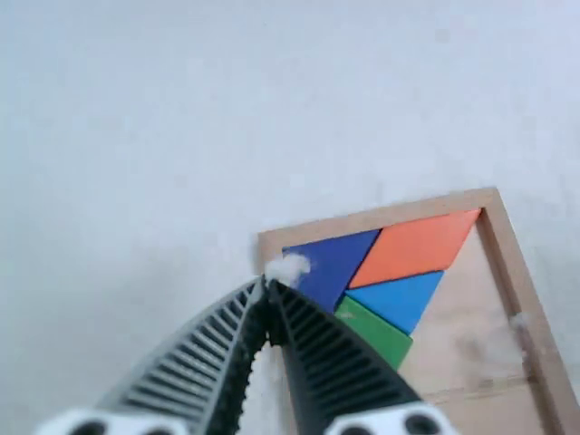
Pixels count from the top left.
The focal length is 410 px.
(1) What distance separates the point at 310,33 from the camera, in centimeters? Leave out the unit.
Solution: 23.9
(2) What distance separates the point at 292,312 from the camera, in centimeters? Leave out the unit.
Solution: 11.3
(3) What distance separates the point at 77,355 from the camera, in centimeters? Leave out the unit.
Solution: 20.0
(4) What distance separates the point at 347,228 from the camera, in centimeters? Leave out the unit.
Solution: 20.5
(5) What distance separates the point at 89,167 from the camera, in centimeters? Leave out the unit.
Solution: 22.8
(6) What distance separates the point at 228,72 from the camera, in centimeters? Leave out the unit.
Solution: 23.7
